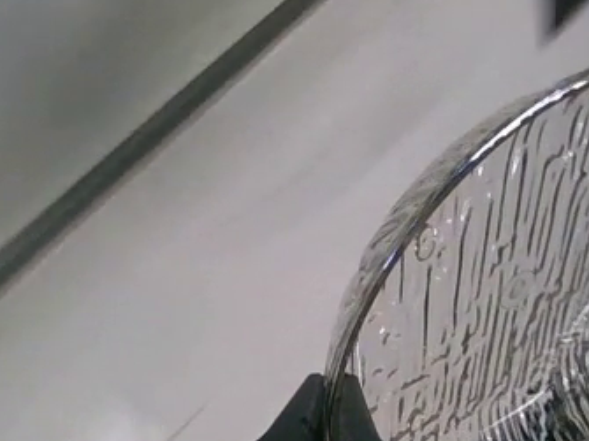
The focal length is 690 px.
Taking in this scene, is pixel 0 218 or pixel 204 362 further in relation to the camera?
pixel 204 362

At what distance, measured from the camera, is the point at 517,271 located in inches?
6.90

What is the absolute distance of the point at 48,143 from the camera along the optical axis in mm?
256

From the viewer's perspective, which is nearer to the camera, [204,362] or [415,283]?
[415,283]

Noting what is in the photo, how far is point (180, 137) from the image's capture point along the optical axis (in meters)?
0.285

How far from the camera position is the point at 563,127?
0.507 feet

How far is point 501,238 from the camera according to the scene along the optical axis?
165 millimetres

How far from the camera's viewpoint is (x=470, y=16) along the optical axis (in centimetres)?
35.9

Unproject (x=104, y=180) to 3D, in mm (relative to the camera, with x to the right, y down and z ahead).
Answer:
(-72, -15, 275)

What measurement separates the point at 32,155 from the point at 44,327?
0.249 ft

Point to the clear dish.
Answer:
(570, 264)

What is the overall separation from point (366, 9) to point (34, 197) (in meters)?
0.159

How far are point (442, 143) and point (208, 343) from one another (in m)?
0.174

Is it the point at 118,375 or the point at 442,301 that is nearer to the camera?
the point at 442,301

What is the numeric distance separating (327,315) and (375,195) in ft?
0.264

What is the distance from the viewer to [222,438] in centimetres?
41.2

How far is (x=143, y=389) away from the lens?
0.346 metres

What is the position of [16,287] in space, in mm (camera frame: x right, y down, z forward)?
(-105, 26, 272)
